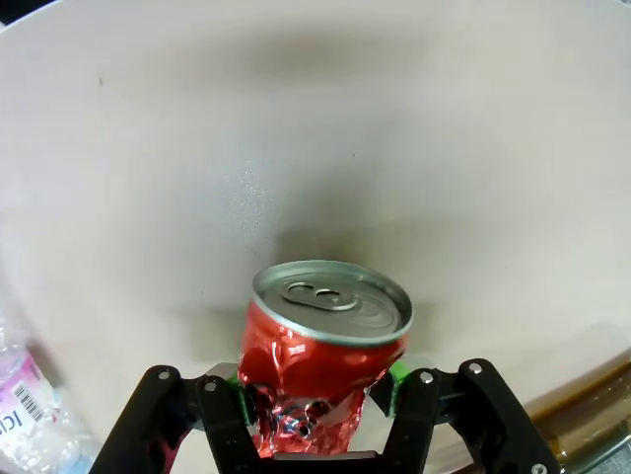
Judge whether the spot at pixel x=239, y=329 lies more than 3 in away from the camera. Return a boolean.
true
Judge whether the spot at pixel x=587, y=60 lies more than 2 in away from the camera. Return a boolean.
true
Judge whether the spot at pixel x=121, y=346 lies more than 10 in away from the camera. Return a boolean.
false
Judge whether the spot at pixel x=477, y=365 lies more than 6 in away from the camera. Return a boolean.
false
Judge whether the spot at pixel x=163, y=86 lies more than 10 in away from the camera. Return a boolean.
false
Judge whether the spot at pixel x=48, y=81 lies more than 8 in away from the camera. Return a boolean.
false
